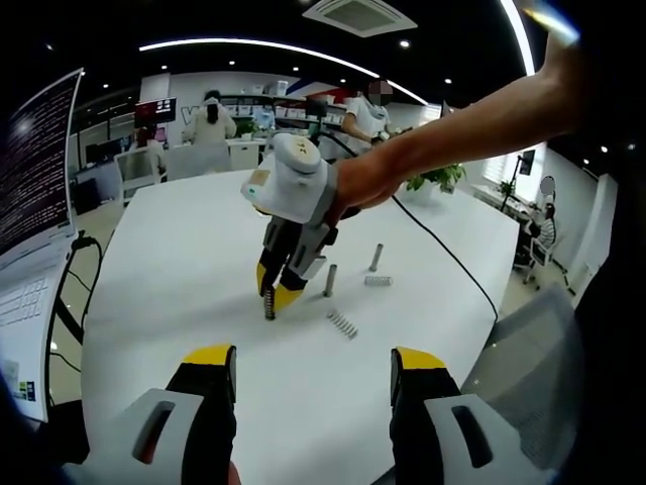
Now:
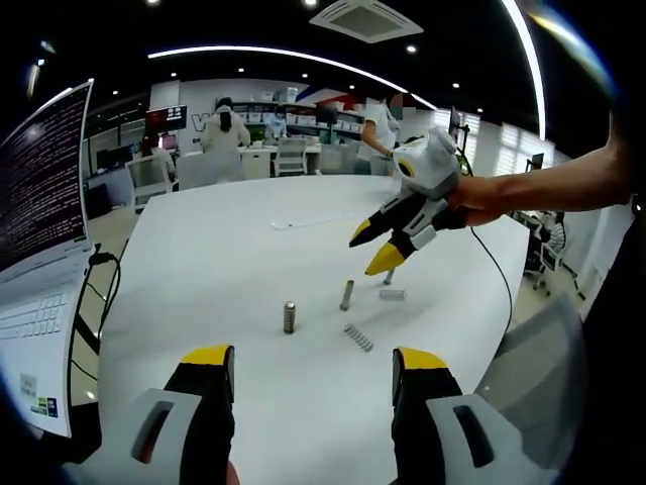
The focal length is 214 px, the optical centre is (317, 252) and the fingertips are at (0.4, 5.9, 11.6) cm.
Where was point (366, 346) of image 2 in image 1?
[349, 332]
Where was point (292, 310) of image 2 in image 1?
[272, 295]
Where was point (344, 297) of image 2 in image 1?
[327, 283]
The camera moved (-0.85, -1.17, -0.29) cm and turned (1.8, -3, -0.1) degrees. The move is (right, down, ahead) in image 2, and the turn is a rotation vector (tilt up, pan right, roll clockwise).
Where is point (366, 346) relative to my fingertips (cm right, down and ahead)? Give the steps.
Same point in image 1: (349, 332)
Lens distortion: small
With the camera's turn undone = (349, 332) rotated by (-1.8, 3, 0.1) degrees = (361, 341)
Parallax in x = 361 - 366 = -5 px, too small to triangulate
Depth ≈ 28.4 cm
Right of the camera ≈ 7.0 cm
Down from the camera ≈ 13.7 cm
Offset = (right, down, depth) - fingertips = (7.0, 13.7, 28.4) - (0.4, 5.9, 11.6) = (6.6, 7.8, 16.8) cm
If I closed now, would that point be between the fingertips? no
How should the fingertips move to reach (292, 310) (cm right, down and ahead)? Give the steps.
Same point in image 1: (272, 295)
Lens distortion: small
With the camera's turn undone = (272, 295) rotated by (-1.8, 3, 0.1) degrees = (283, 302)
Parallax in x = 283 - 292 = -9 px, too small to triangulate
Depth ≈ 27.2 cm
Right of the camera ≈ -3.4 cm
Down from the camera ≈ 7.7 cm
Offset = (right, down, depth) - fingertips = (-3.4, 7.7, 27.2) - (0.4, 5.9, 11.6) = (-3.8, 1.8, 15.6) cm
If I closed now, would that point be between the fingertips? no
